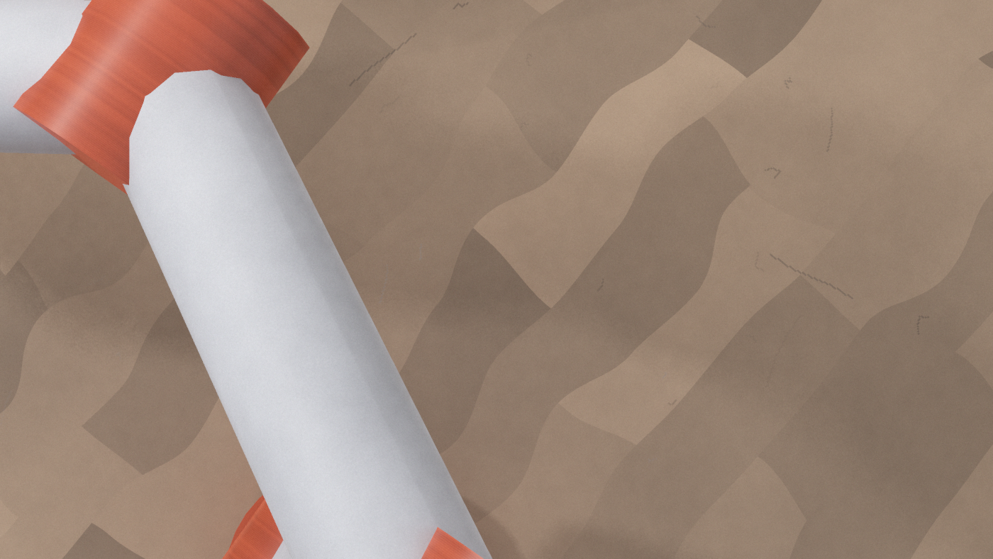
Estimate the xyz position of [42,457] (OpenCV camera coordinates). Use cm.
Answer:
(-20.0, 7.8, 107.9)

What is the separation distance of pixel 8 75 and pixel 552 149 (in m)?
0.30

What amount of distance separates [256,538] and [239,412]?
0.15 m

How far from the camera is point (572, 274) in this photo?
1.09 metres

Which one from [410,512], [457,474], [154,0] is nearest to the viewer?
[410,512]

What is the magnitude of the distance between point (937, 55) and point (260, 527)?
0.38 m

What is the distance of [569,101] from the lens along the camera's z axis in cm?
109.8

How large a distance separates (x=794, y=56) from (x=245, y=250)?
1.207 ft

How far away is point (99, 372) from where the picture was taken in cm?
108.4

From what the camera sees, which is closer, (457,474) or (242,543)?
(242,543)

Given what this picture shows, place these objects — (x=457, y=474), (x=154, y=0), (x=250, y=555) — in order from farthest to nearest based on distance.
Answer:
(x=457, y=474) → (x=250, y=555) → (x=154, y=0)

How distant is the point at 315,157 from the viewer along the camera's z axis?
1095 mm

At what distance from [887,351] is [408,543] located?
15.25 inches

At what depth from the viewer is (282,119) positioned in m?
1.10

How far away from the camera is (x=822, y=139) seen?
109.4cm

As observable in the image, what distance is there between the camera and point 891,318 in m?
1.08

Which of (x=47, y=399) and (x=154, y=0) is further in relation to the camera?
(x=47, y=399)

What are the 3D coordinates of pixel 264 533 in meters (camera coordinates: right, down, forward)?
(-0.089, 0.097, 0.939)

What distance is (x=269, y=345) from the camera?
2.615 ft

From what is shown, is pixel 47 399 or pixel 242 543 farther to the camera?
pixel 47 399

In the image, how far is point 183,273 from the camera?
829mm

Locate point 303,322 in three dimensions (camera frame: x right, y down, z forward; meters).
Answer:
(-0.063, 0.014, 0.800)
